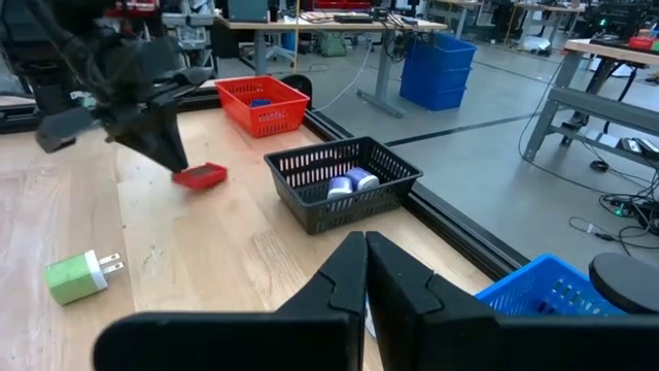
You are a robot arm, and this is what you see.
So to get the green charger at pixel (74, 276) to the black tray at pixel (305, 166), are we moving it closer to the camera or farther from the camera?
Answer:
Farther.
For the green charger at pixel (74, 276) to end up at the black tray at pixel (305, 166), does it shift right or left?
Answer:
Right.
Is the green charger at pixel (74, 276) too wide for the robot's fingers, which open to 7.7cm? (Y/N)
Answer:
N.
